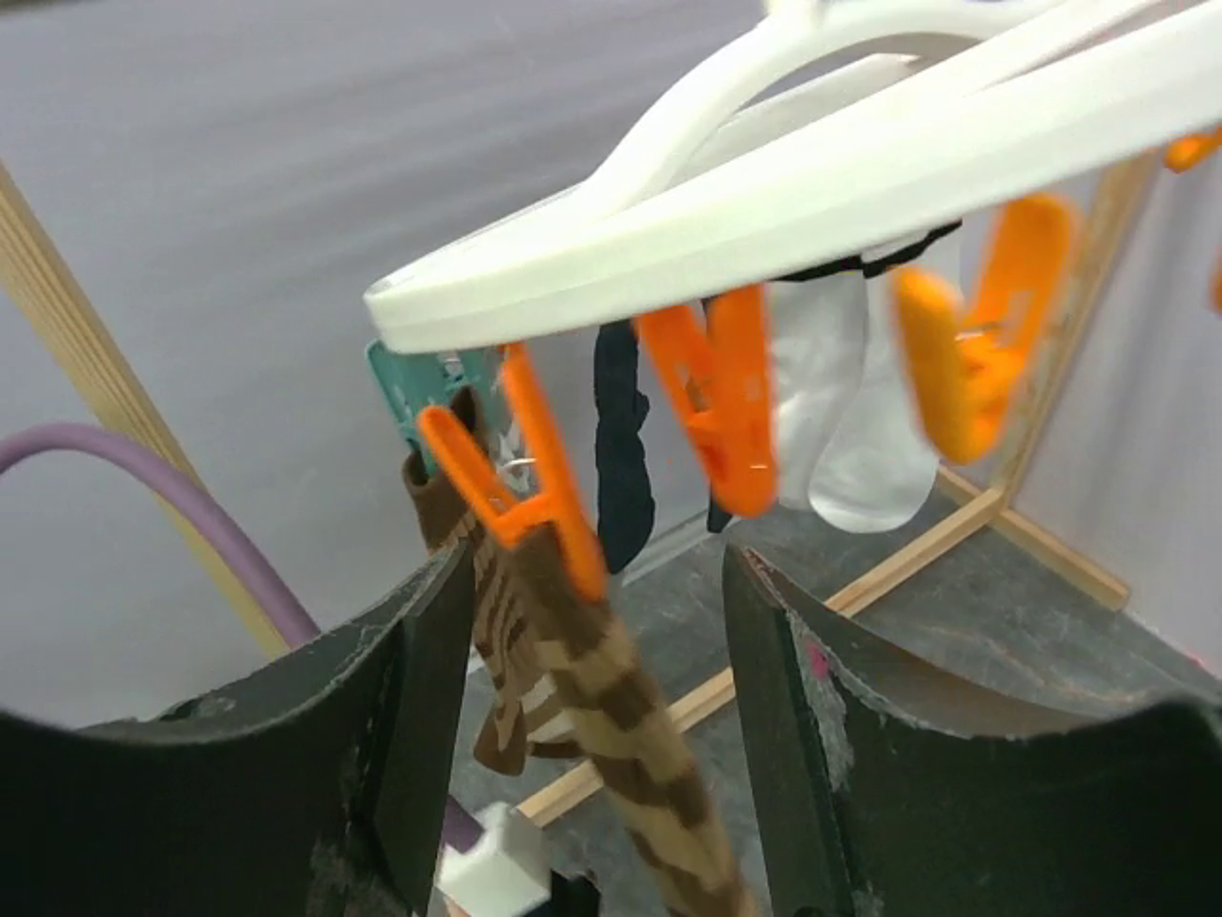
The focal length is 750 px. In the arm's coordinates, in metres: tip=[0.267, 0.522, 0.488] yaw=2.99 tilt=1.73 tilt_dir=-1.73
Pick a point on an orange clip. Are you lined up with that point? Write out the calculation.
Orange clip: pixel (554, 501)
Spot straight below the gripper: (610, 662)
Offset right in the image ≈ -0.011 m
Offset up in the image ≈ 0.023 m
Image right, in the arm's axes = (cos(yaw), sin(yaw)) = (cos(2.99), sin(2.99)) = (-0.989, 0.151)
Image up, in the arm's axes = (-sin(yaw), cos(yaw)) = (-0.151, -0.989)
Move = offset right * image right + offset up * image up = -0.011 * (-0.989, 0.151) + 0.023 * (-0.151, -0.989) = (0.007, -0.024) m
Goal = tip + move = (0.267, 0.522) + (0.007, -0.024) = (0.274, 0.498) m
Length of the move = sqrt(0.007^2 + (-0.024)^2) = 0.025 m
Lined up (within 0.02 m)? 0.025 >= 0.02, so no
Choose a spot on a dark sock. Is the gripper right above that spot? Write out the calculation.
Dark sock: pixel (621, 447)
Spot straight below the gripper: (610, 662)
Offset right in the image ≈ -0.003 m
Offset up in the image ≈ 0.281 m
Image right, in the arm's axes = (cos(yaw), sin(yaw)) = (cos(2.99), sin(2.99)) = (-0.989, 0.151)
Image up, in the arm's axes = (-sin(yaw), cos(yaw)) = (-0.151, -0.989)
Move = offset right * image right + offset up * image up = -0.003 * (-0.989, 0.151) + 0.281 * (-0.151, -0.989) = (-0.039, -0.278) m
Goal = tip + move = (0.267, 0.522) + (-0.039, -0.278) = (0.228, 0.244) m
Length of the move = sqrt((-0.039)^2 + (-0.278)^2) = 0.281 m
Lined up (within 0.02 m)? 0.281 >= 0.02, so no
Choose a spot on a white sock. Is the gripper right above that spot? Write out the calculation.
White sock: pixel (835, 409)
Spot straight below the gripper: (610, 662)
Offset right in the image ≈ 0.141 m
Offset up in the image ≈ 0.299 m
Image right, in the arm's axes = (cos(yaw), sin(yaw)) = (cos(2.99), sin(2.99)) = (-0.989, 0.151)
Image up, in the arm's axes = (-sin(yaw), cos(yaw)) = (-0.151, -0.989)
Move = offset right * image right + offset up * image up = 0.141 * (-0.989, 0.151) + 0.299 * (-0.151, -0.989) = (-0.185, -0.274) m
Goal = tip + move = (0.267, 0.522) + (-0.185, -0.274) = (0.082, 0.248) m
Length of the move = sqrt((-0.185)^2 + (-0.274)^2) = 0.331 m
Lined up (within 0.02 m)? 0.331 >= 0.02, so no
